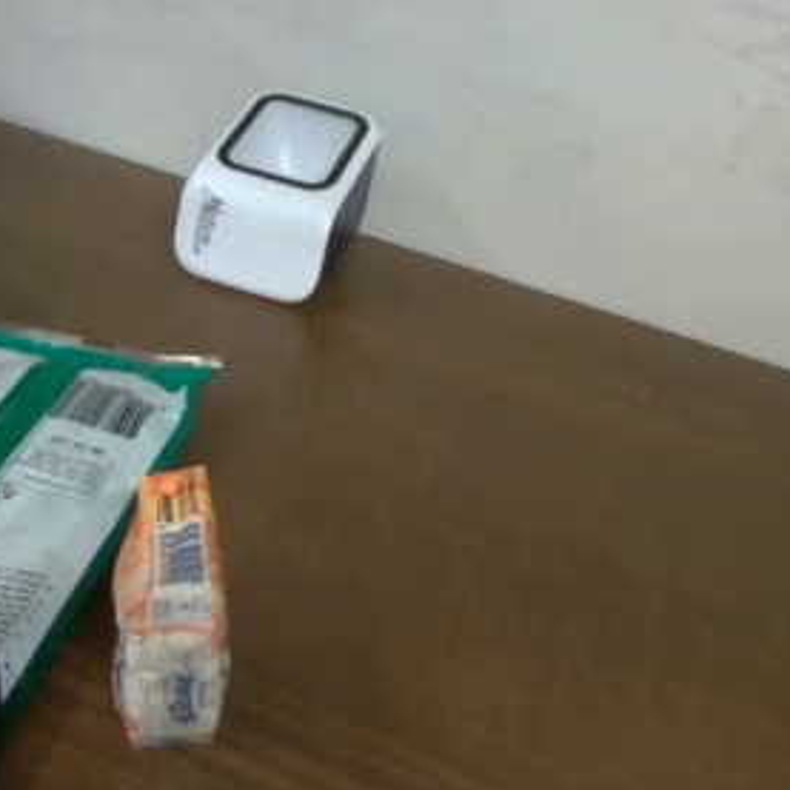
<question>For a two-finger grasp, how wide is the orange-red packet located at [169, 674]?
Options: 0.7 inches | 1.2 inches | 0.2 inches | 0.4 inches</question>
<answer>1.2 inches</answer>
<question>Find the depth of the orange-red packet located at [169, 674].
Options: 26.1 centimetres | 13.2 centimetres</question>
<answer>26.1 centimetres</answer>
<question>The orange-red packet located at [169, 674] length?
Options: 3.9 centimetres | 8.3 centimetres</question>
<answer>8.3 centimetres</answer>
